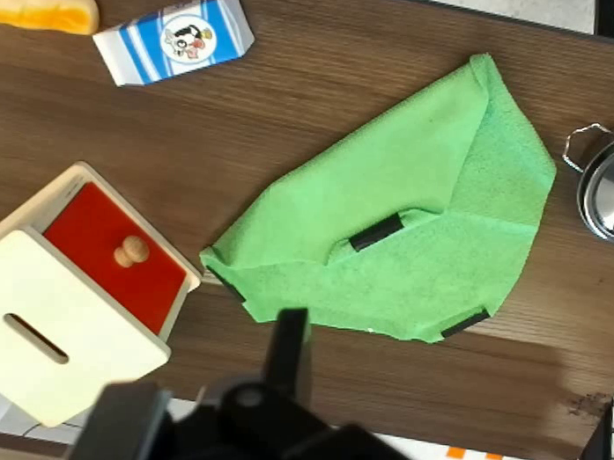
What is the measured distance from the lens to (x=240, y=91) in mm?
511

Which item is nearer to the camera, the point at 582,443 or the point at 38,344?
the point at 38,344

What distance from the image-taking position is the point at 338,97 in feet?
1.64

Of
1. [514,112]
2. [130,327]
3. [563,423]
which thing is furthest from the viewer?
[563,423]

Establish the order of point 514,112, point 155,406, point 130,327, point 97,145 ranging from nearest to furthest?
point 155,406 < point 514,112 < point 130,327 < point 97,145

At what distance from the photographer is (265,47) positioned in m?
0.49

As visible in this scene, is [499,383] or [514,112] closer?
[514,112]

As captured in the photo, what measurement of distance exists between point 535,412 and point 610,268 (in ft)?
0.65

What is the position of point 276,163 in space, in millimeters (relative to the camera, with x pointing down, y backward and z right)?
(-54, -538, -24)

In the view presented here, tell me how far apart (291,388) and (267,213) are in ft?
1.42

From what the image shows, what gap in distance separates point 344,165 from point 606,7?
50.4 cm

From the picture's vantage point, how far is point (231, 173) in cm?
55.1

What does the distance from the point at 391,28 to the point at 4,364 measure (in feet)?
1.32

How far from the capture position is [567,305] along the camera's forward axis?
57.5 centimetres

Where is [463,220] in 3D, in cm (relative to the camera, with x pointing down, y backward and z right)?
(-0.8, -54.1, 13.4)

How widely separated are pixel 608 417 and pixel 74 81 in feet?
1.97

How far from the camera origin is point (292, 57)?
19.26 inches

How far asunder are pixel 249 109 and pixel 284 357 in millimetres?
405

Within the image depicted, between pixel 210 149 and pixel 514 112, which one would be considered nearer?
pixel 514 112

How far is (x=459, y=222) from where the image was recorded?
543 millimetres

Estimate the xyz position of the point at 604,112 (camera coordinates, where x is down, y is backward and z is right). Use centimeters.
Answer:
(-9.0, -47.0, 22.4)

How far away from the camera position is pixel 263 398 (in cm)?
11.5

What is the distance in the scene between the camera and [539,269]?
1.832 ft
